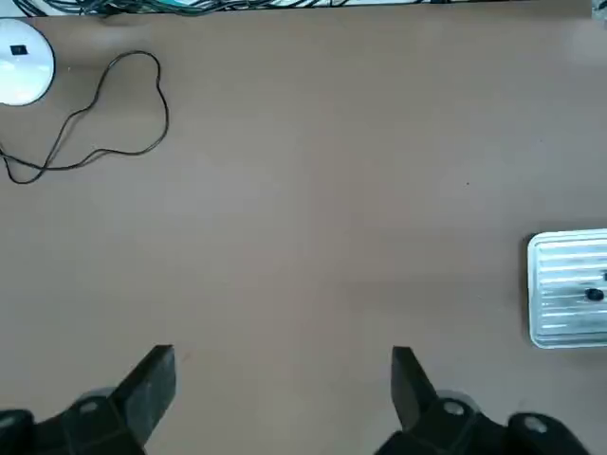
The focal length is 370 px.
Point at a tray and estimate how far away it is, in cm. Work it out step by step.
Location: (560, 313)
Edge pixels: (566, 230), (566, 348)
Size in the image = 348 - 230 = 118 px
Physical size ≈ 20.1 cm
Depth = focal length * physical size / size in the image = 370 * 20.1 / 118 = 63.0 cm
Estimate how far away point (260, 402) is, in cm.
65.7
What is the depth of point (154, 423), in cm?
12.2
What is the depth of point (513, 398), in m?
0.64
